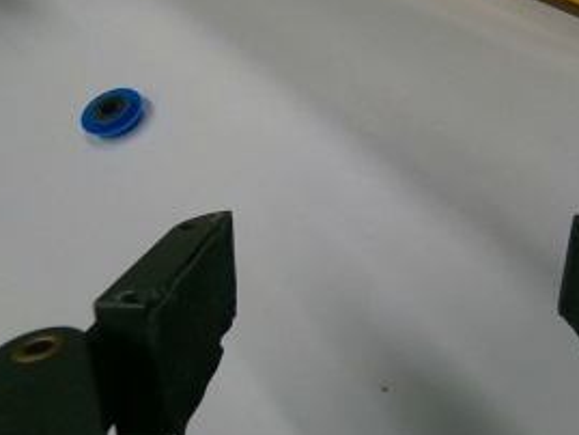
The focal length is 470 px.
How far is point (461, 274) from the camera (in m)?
0.161
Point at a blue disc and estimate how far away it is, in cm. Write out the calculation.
Pixel: (113, 113)
Edge pixels: (82, 113), (140, 113)
Span in the image = 140 − 82 = 58 px
Actual span ≈ 2.7 cm
Distance = focal length × actual span ÷ span in the image = 470 × 2.7 ÷ 58 = 21.9 cm
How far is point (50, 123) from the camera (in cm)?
23.3
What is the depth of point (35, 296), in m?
0.180
